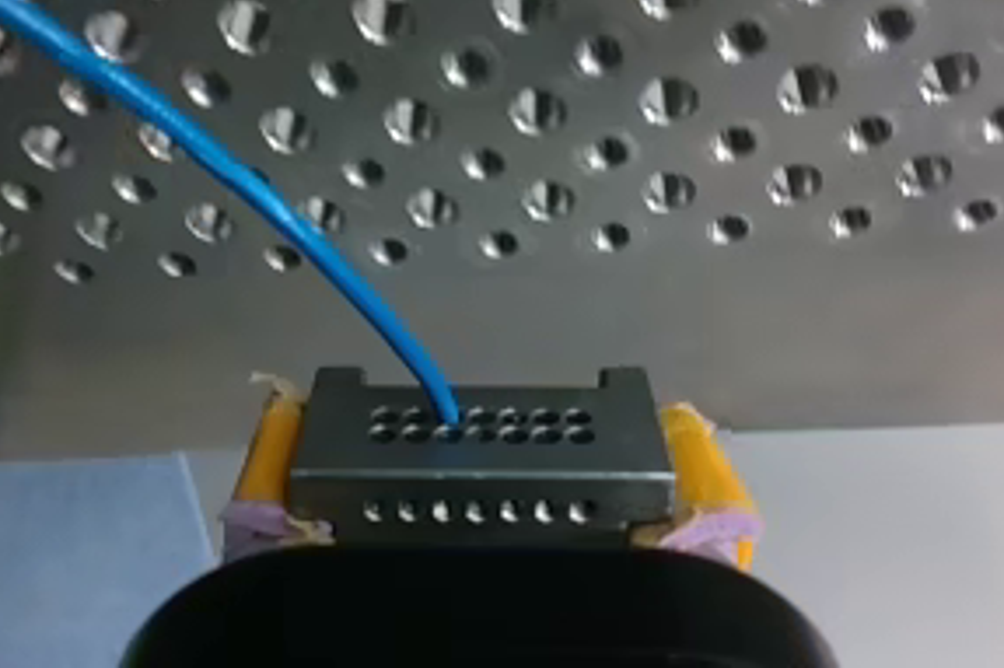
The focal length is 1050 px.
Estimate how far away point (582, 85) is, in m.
0.158
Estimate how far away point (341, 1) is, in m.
0.149
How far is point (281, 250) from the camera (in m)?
0.194
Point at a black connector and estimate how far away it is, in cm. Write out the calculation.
Location: (481, 449)
Edges: (292, 456), (669, 456)
Size in the image = 669 - 292 = 377 px
Actual size: about 4.0 cm
Depth = focal length * actual size / size in the image = 1050 * 4.0 / 377 = 11.1 cm
